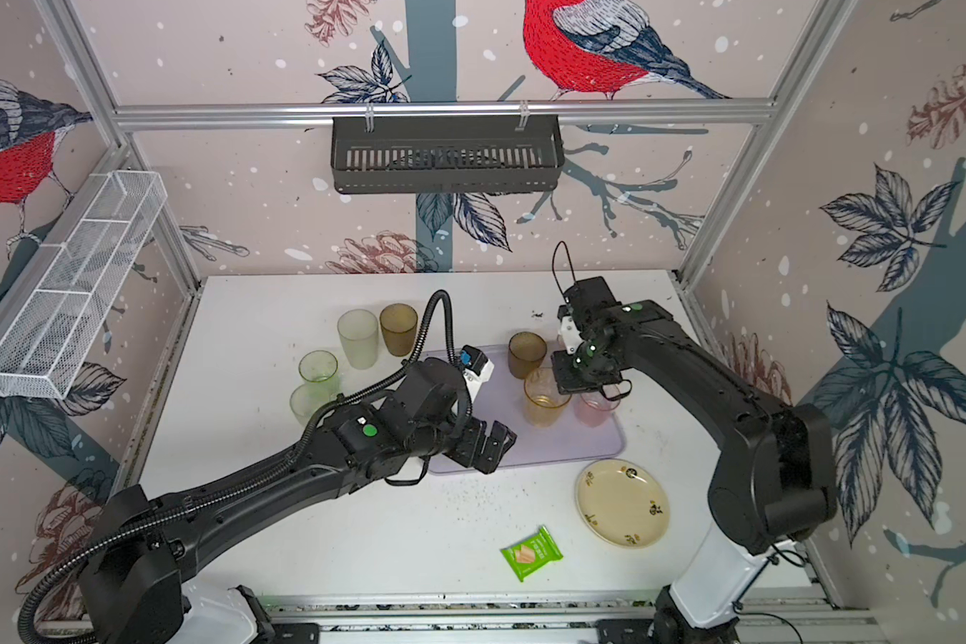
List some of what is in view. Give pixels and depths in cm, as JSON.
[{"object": "aluminium base rail", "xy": [299, 629], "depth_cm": 76.0}, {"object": "green snack packet", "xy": [538, 551], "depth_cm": 82.2}, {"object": "white wire mesh basket", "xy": [39, 356], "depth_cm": 70.5}]
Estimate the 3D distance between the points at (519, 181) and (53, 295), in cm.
75.8
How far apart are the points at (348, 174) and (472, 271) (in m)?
0.439
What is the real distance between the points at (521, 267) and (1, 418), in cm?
101.8
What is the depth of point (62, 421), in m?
0.839
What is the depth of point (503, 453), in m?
0.700
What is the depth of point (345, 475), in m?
0.512
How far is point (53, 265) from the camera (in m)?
0.757
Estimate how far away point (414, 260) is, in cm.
123.8
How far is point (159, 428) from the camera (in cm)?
98.7
